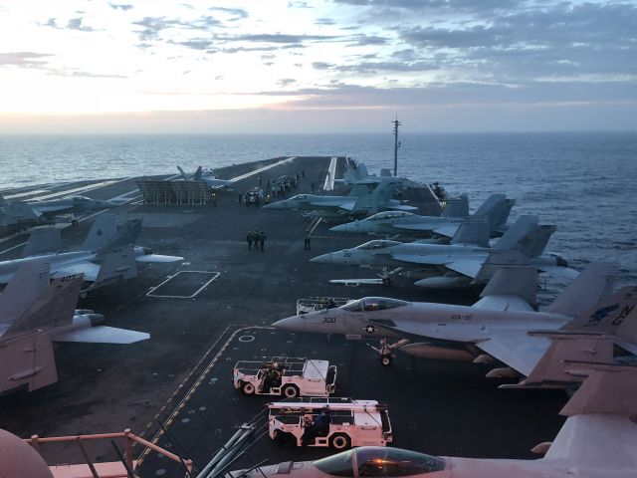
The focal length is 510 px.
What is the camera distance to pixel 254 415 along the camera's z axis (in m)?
18.7

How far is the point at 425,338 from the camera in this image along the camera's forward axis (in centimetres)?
2209

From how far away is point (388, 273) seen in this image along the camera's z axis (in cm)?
3759

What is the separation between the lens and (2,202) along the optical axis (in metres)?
52.6

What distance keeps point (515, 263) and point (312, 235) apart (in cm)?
2504

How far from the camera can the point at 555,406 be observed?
19.6 meters

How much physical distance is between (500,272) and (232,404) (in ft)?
51.5

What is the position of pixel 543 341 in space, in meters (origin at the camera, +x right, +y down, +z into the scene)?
(9.32, 4.22, 21.28)

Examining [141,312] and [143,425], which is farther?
[141,312]

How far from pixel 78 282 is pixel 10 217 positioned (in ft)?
116

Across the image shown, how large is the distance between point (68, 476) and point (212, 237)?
131 feet

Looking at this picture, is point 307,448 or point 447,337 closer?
point 307,448

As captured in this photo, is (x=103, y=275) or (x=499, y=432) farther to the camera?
(x=103, y=275)

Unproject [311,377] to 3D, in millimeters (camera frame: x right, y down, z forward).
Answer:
(-283, 5270, 19547)

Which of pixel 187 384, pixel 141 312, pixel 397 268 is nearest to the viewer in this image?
pixel 187 384

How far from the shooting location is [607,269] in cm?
2298

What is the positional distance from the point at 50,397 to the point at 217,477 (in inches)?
564

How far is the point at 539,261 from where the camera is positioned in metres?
35.0

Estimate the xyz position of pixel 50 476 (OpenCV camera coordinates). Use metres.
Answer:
(-3.87, 3.42, 7.42)

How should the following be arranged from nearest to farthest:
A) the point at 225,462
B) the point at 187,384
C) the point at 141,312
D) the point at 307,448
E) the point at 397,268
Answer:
the point at 225,462 < the point at 307,448 < the point at 187,384 < the point at 141,312 < the point at 397,268

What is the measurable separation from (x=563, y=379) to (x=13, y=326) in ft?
65.0

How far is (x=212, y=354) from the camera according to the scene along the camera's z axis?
79.3 feet

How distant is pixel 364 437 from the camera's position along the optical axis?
16.2 m
